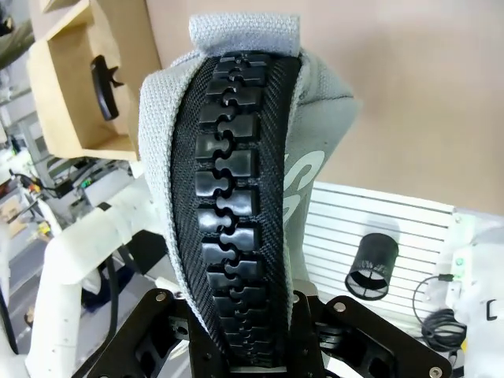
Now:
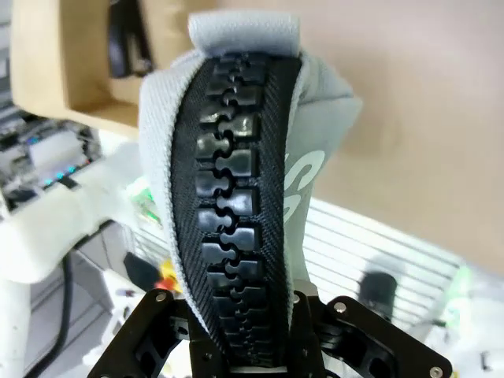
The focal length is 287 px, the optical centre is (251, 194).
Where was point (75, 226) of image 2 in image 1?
[112, 238]
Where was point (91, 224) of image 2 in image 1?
[125, 236]
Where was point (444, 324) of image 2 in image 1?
[452, 278]
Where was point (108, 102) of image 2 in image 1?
[111, 138]
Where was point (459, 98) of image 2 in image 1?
[329, 50]
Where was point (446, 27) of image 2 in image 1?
out of view
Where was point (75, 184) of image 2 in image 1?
[110, 207]
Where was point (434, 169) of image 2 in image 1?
hidden
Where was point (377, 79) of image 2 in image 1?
hidden
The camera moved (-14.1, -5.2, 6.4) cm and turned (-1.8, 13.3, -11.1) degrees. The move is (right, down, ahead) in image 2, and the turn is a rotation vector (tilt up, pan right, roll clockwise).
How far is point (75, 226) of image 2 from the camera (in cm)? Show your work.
In image 1: (112, 238)
Lens distortion: too large to triangulate
Estimated depth: about 45.0 cm
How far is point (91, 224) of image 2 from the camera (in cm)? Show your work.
In image 1: (125, 236)
Lens distortion: too large to triangulate
Estimated depth: about 49.1 cm
